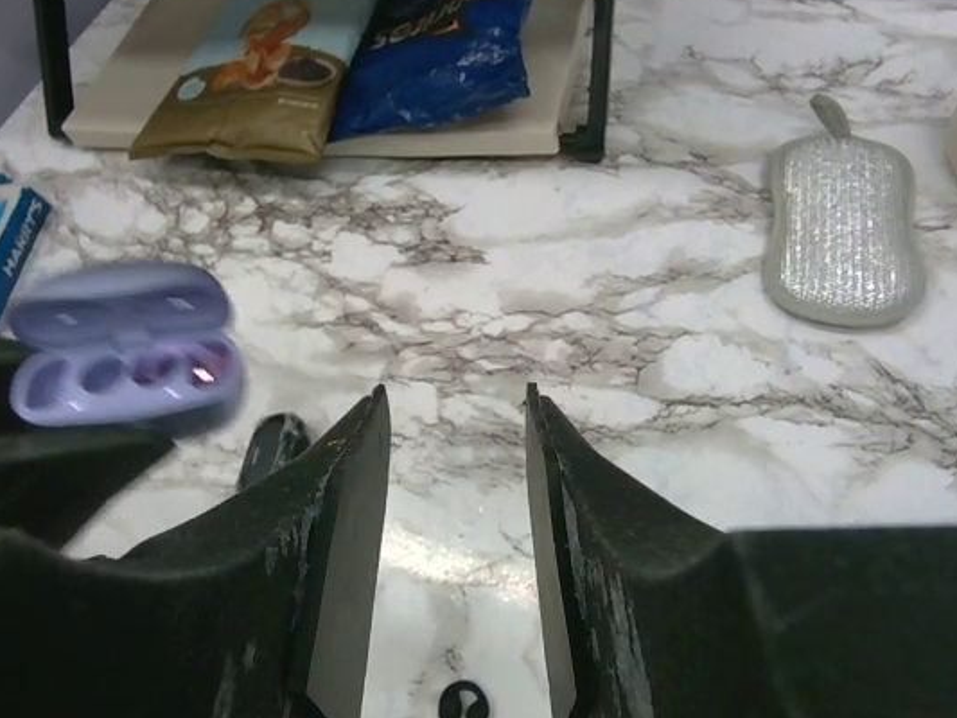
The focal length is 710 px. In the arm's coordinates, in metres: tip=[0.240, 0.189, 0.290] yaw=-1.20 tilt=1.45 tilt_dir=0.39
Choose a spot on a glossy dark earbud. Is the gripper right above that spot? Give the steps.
Glossy dark earbud: at (476, 713)
Going straight down, the gripper lands at: (568, 632)
Error right in the image ≈ -0.049 m
Error up in the image ≈ -0.039 m
Image right, in the arm's axes = (cos(yaw), sin(yaw)) = (cos(-1.20), sin(-1.20)) = (0.362, -0.932)
Image up, in the arm's axes = (-sin(yaw), cos(yaw)) = (0.932, 0.362)
Move = error right × image right + error up × image up = -0.049 × (0.362, -0.932) + (-0.039) × (0.932, 0.362) = (-0.054, 0.032) m
Target = tip + move = (0.240, 0.189) + (-0.054, 0.032) = (0.186, 0.221) m
Distance to move = √((-0.054)² + 0.032²) = 0.063 m
Lined up (within 0.02 m)? 0.063 ≥ 0.02, so no
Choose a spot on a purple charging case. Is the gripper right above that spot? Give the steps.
Purple charging case: at (133, 349)
Going straight down, the gripper lands at: (568, 632)
Error right in the image ≈ -0.105 m
Error up in the image ≈ 0.043 m
Image right, in the arm's axes = (cos(yaw), sin(yaw)) = (cos(-1.20), sin(-1.20)) = (0.362, -0.932)
Image up, in the arm's axes = (-sin(yaw), cos(yaw)) = (0.932, 0.362)
Move = error right × image right + error up × image up = -0.105 × (0.362, -0.932) + 0.043 × (0.932, 0.362) = (0.002, 0.113) m
Target = tip + move = (0.240, 0.189) + (0.002, 0.113) = (0.242, 0.302) m
Distance to move = √(0.002² + 0.113²) = 0.113 m
Lined up (within 0.02 m)? 0.113 ≥ 0.02, so no
